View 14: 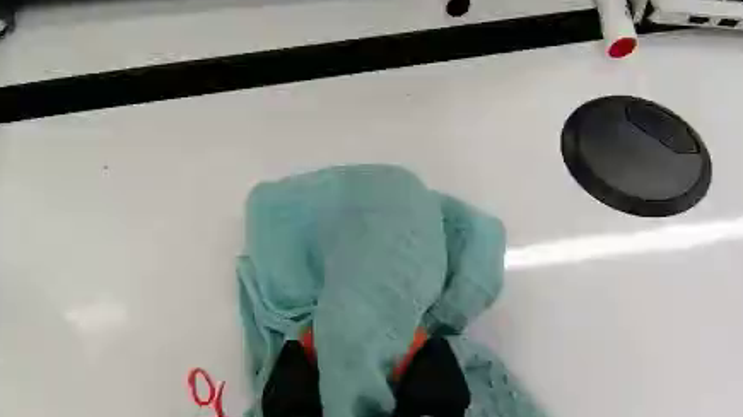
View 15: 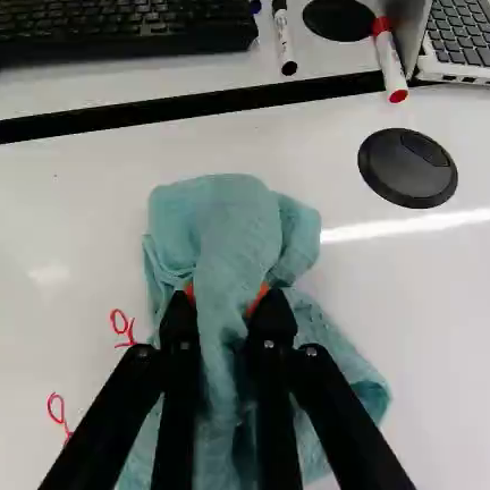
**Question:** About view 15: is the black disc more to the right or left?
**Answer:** right

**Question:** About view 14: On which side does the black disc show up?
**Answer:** right

